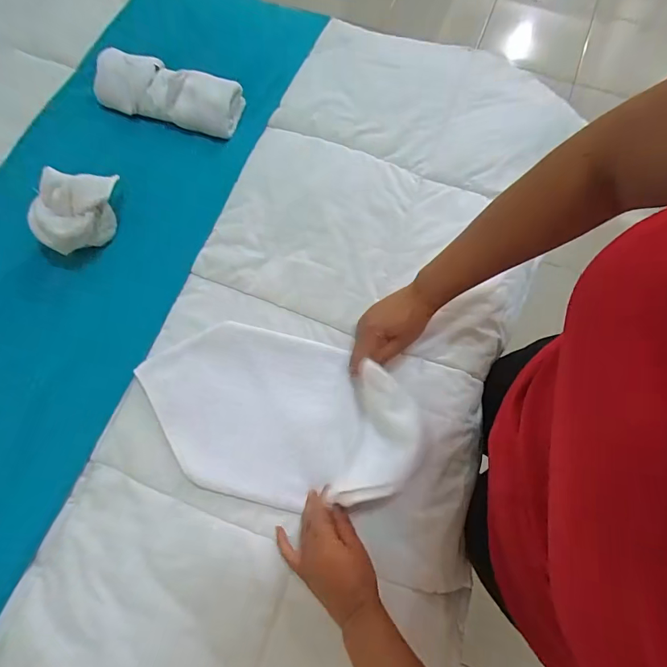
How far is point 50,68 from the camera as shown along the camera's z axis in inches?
27.72

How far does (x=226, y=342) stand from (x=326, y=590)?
1.035 ft

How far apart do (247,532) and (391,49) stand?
776mm

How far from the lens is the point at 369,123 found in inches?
25.52

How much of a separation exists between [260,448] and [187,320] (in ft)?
0.670

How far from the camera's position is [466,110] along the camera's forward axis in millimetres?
648

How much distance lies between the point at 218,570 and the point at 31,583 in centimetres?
22.2

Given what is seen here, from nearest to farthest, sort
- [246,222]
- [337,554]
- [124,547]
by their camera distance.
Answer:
[337,554] < [124,547] < [246,222]

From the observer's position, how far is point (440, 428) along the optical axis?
0.523 meters

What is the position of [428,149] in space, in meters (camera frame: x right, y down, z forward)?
(0.148, -0.287, 0.632)

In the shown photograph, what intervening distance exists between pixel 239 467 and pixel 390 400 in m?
0.208

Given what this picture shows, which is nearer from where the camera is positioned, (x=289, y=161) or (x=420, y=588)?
(x=420, y=588)

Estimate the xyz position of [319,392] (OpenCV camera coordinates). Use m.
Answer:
(-0.019, 0.079, 0.545)

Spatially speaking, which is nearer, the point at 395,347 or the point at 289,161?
the point at 395,347

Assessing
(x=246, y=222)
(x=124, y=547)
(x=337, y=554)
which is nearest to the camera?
(x=337, y=554)

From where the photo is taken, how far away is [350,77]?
2.163ft

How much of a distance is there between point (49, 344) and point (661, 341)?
80.8 cm

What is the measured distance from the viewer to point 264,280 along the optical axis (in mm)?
592

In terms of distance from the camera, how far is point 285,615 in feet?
1.528

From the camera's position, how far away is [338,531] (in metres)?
0.453

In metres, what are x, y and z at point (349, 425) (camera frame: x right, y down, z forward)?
(0.020, 0.120, 0.530)

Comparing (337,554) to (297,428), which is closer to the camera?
(337,554)

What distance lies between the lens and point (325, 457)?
51.9 centimetres
